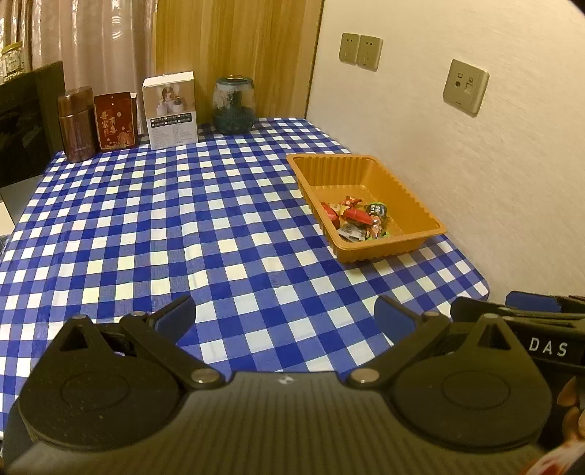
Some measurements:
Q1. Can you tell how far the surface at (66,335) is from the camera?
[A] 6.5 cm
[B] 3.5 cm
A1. [A] 6.5 cm

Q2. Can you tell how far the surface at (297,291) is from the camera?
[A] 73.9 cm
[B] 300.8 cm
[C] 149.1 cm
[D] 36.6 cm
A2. [D] 36.6 cm

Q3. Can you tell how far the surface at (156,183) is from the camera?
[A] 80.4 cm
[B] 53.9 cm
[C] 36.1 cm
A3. [B] 53.9 cm

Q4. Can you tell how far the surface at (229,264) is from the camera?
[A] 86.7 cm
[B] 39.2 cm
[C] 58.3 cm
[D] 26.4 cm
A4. [B] 39.2 cm

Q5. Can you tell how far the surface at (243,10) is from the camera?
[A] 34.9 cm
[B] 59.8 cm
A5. [B] 59.8 cm

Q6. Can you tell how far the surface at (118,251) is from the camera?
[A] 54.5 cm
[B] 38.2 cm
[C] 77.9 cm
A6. [B] 38.2 cm

